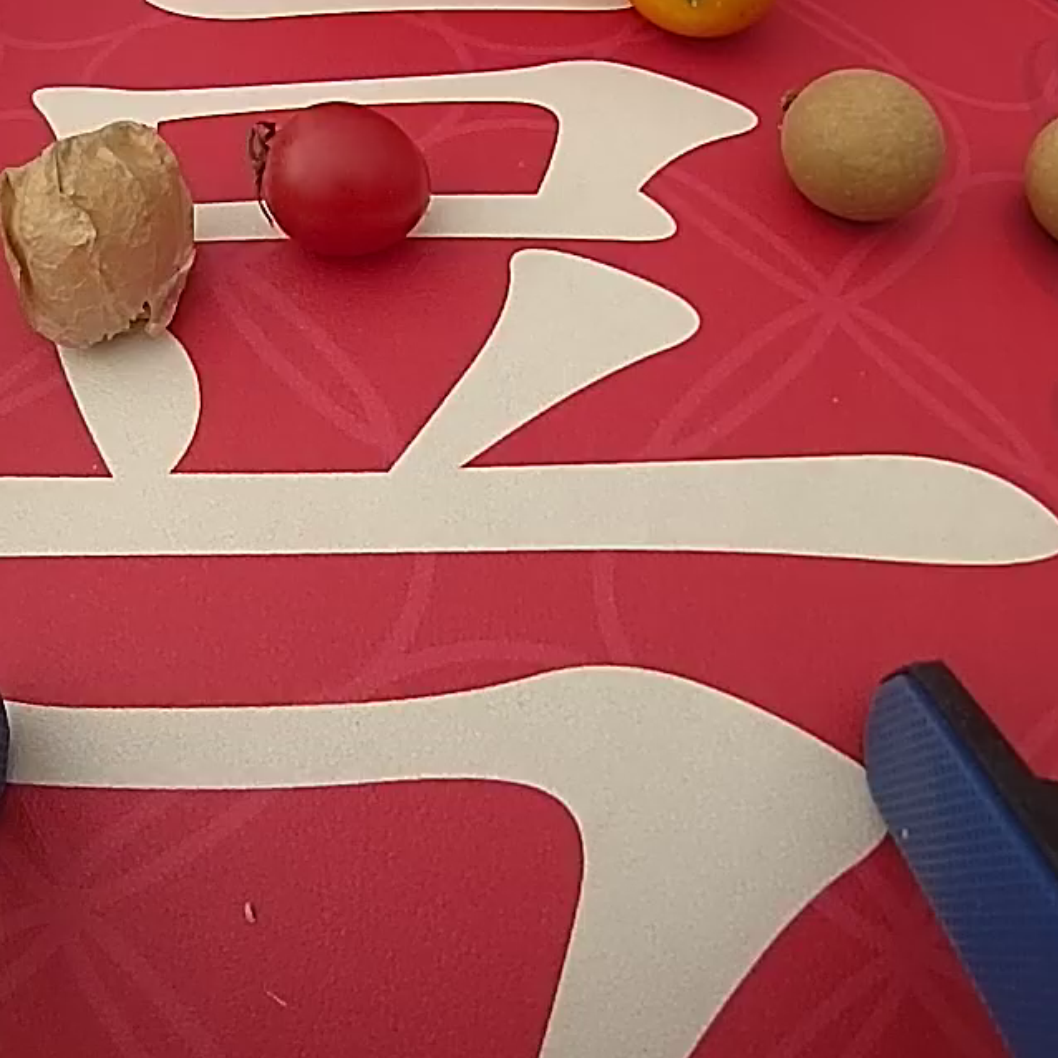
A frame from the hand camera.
- If the red fruit @ (342, 178) were knocked straight sideways toward the farther of the photo's left and right edges, which edge would it head for, left or right?
- right
- Were the red fruit @ (342, 178) exchanged with an item placed at the very middle of the picture, in which direction, left or right, would the red fruit @ (342, 178) be carried?
- right
